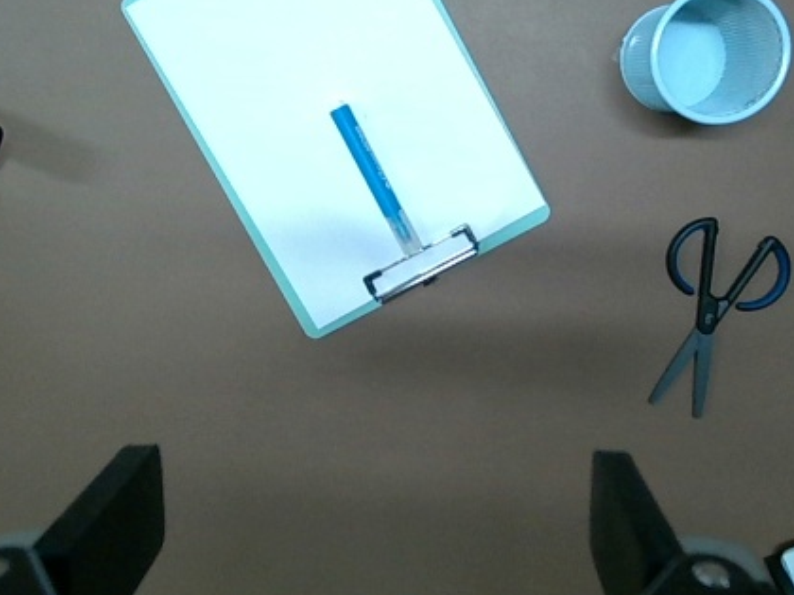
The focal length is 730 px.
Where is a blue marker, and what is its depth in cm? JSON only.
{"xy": [365, 161], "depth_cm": 56.6}
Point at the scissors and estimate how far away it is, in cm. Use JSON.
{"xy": [711, 305], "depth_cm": 58.0}
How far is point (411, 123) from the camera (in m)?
0.57
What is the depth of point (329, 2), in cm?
56.6
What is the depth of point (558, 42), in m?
0.56
